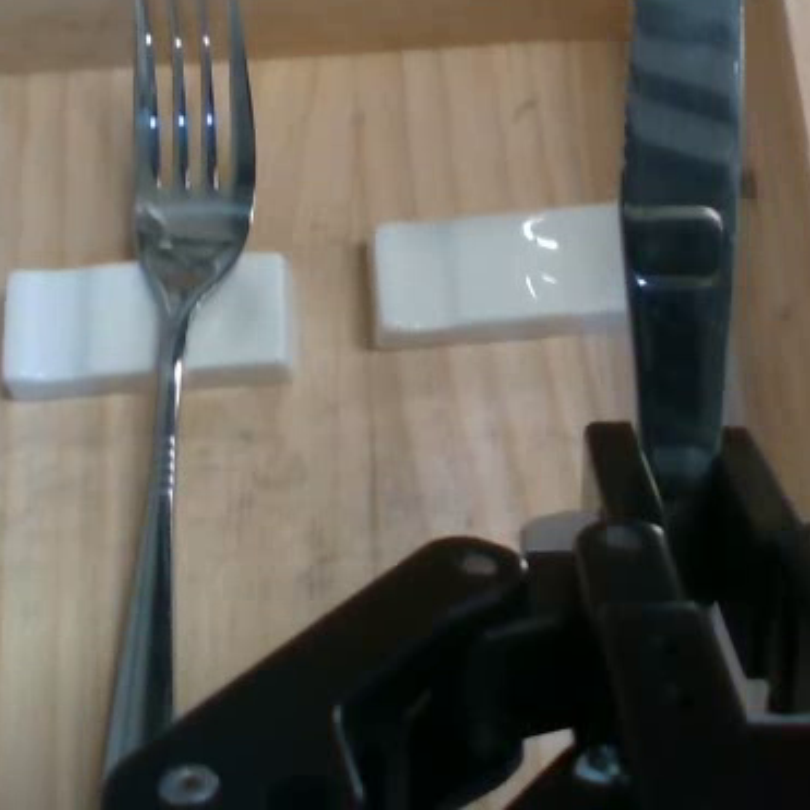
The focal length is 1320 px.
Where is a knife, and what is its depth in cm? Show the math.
Position in the image: (682, 160)
Endpoints: (626, 126), (740, 133)
Apparent span = sqrt((740 - 626)^2 + (133 - 126)^2) = 114 px
True span: about 1.3 cm
Depth = focal length * true span / apparent span = 1320 * 1.3 / 114 = 15.1 cm
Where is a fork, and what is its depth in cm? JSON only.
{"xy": [186, 221], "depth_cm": 34.1}
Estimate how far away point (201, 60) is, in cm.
35.4
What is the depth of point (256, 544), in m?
0.34
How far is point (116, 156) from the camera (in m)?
0.38
